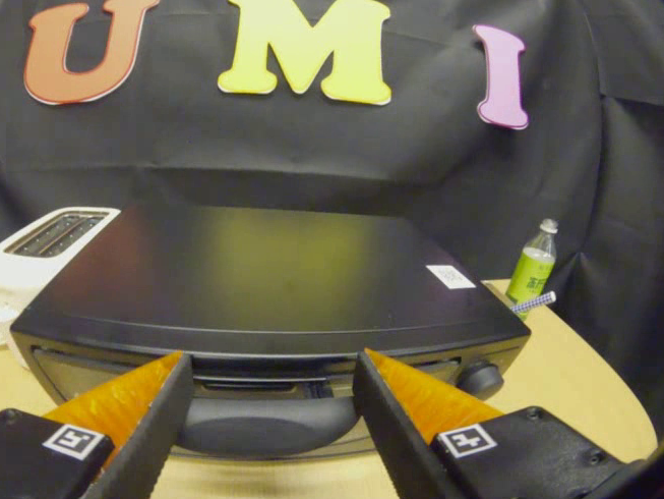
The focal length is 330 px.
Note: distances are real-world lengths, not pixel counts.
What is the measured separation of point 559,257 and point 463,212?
1.445ft

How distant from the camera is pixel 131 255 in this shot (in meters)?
0.202

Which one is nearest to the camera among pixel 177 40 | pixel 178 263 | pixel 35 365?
pixel 35 365

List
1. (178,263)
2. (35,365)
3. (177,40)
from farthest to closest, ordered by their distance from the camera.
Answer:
1. (177,40)
2. (178,263)
3. (35,365)

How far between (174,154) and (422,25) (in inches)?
23.58

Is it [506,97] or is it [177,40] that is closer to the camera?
[177,40]

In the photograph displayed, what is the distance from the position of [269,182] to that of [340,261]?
392 mm

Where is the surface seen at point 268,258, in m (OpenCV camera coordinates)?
(-0.044, 0.007, 0.233)

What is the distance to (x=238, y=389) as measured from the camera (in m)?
0.141

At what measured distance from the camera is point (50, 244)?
0.832ft

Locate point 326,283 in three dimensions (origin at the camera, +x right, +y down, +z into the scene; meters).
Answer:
(-0.003, 0.025, 0.211)

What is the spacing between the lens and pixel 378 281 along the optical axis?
0.734 ft

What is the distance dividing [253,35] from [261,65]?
0.078 meters

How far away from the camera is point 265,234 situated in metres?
0.270

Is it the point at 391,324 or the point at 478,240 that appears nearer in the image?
the point at 391,324

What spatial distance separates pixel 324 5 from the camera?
483mm

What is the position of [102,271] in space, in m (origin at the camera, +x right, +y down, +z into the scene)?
(-0.146, 0.017, 0.176)

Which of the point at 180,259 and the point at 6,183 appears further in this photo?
the point at 6,183

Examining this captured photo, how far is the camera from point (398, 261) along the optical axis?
25.9 cm

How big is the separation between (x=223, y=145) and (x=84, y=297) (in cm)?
46.9

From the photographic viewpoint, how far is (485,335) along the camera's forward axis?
181mm

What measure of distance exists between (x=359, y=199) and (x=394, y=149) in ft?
0.433

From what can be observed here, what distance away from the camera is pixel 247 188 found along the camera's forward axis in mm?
583
